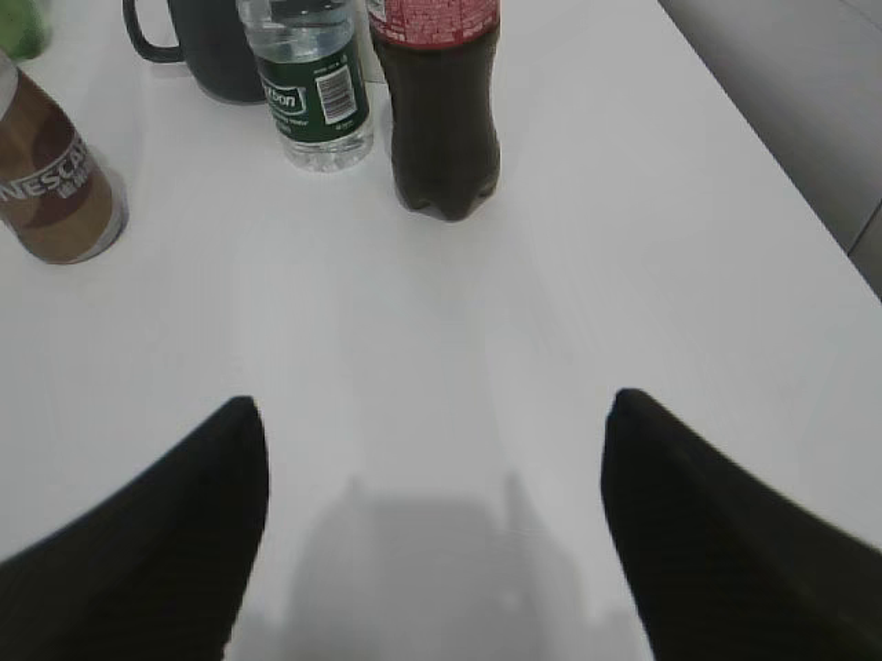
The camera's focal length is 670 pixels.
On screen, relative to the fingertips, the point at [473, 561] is lower.
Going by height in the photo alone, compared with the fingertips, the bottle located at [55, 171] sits higher.
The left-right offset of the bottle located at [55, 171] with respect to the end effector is 17.6cm to the left.
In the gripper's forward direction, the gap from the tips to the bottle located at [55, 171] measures 22.4cm.
